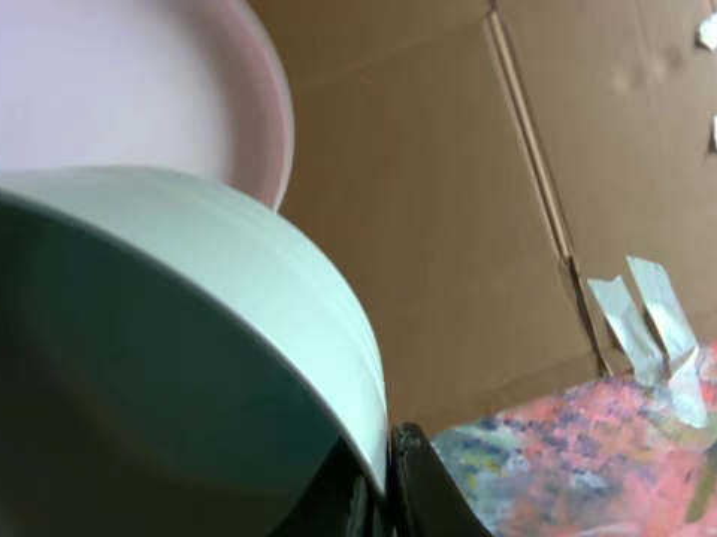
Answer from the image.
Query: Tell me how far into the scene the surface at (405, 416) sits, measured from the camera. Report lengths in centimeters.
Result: 83.0 centimeters.
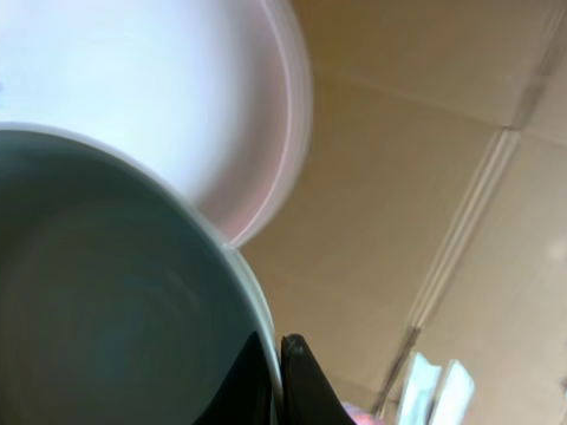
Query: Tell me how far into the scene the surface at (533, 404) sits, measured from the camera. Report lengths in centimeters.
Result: 71.6 centimeters.
